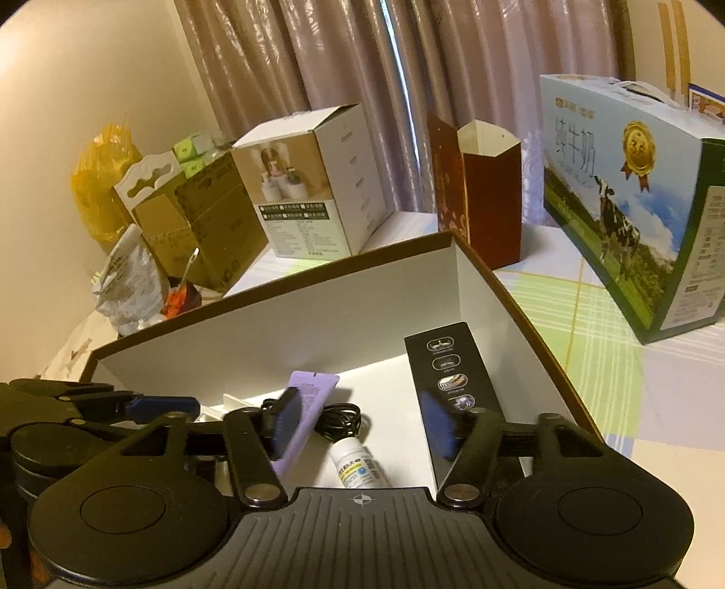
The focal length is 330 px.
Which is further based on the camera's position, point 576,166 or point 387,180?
point 387,180

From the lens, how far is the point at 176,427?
0.077 metres

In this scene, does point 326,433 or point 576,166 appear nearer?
point 326,433

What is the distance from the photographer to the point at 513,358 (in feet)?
0.603

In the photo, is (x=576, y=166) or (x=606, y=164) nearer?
(x=606, y=164)

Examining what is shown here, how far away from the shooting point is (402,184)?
52.53 inches

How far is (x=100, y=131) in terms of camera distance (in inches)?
39.39

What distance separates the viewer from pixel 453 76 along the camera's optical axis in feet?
3.058

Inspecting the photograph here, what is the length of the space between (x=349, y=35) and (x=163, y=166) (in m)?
0.898

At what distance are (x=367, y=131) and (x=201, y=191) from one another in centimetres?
74.3

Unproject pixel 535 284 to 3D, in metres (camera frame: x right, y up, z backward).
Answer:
(0.188, 0.032, -0.334)

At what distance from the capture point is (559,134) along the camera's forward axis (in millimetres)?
313

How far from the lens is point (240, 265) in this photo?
3.737 feet

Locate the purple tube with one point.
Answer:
(305, 408)

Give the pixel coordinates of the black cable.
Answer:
[340,419]

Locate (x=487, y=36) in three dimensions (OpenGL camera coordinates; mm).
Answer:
(406, 898, -764)

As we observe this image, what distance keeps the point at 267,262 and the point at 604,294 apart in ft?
1.480

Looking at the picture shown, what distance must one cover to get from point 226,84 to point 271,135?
147.8 cm

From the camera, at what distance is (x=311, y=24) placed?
0.937 metres

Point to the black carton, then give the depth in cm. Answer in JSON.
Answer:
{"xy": [453, 381], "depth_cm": 18.8}

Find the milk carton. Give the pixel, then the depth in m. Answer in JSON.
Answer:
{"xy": [625, 190], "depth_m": 0.221}
